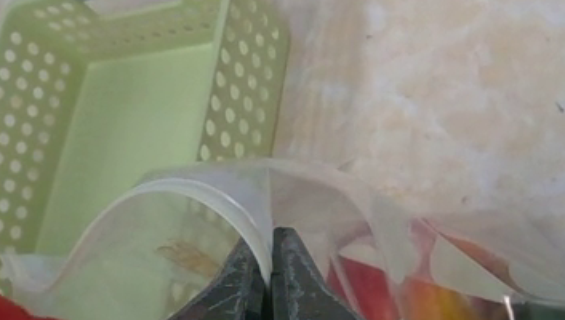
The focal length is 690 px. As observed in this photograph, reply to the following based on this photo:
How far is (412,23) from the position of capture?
0.42 meters

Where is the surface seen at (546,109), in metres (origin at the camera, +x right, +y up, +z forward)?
(0.138, 0.027, 0.360)

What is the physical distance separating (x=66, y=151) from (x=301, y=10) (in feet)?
0.70

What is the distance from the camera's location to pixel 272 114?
0.44 meters

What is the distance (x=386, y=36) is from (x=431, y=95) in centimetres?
5.5

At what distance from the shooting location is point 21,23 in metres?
0.51

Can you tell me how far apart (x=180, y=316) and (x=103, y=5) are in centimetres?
46.8

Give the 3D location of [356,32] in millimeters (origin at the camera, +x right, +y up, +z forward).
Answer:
(47, 82, 442)

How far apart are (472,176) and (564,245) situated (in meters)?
0.06

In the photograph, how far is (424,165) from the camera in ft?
1.25

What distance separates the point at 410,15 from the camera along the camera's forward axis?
1.395 ft

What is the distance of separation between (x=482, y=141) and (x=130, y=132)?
259mm

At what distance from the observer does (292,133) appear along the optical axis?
0.44 metres

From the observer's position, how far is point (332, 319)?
0.10 m

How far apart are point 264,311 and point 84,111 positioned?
1.534 feet

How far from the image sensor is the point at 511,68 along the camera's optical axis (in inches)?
14.90

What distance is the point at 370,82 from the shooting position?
1.384ft

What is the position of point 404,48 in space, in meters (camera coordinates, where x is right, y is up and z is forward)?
(0.074, 0.068, 0.419)
